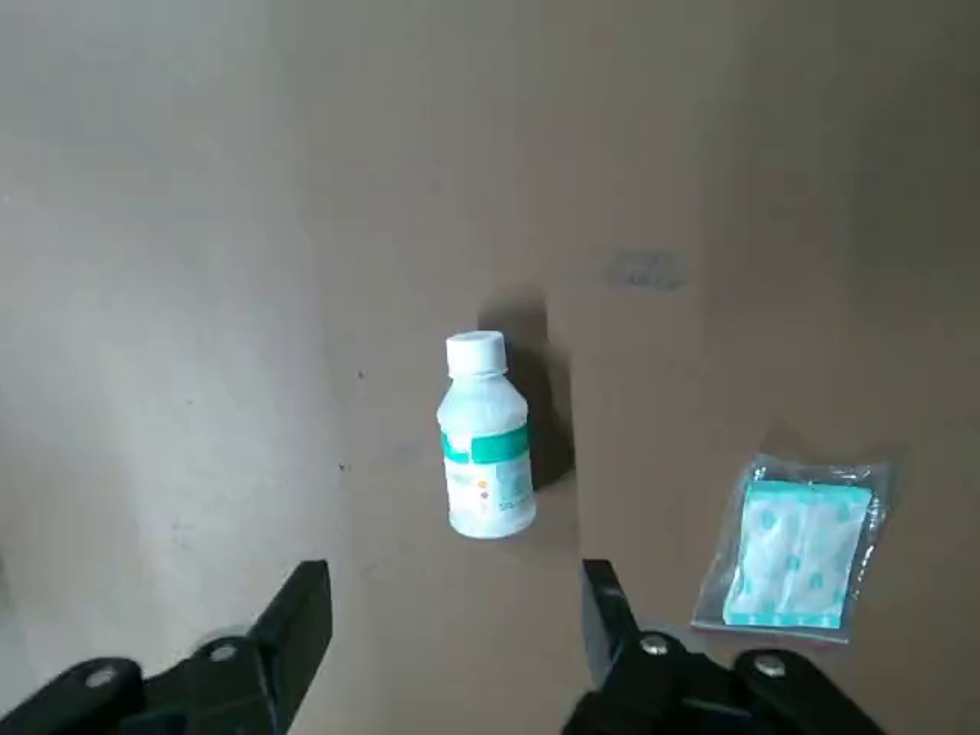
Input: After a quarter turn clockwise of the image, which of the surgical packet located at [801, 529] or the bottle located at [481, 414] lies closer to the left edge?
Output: The surgical packet
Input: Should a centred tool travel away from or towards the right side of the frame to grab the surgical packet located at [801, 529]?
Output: Towards
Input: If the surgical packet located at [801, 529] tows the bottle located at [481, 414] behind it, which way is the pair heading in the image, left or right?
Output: Right
